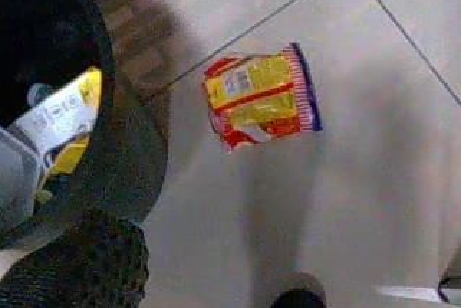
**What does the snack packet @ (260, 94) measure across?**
The snack packet @ (260, 94): about 10.9 cm.

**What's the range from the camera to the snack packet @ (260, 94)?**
61.5 cm.

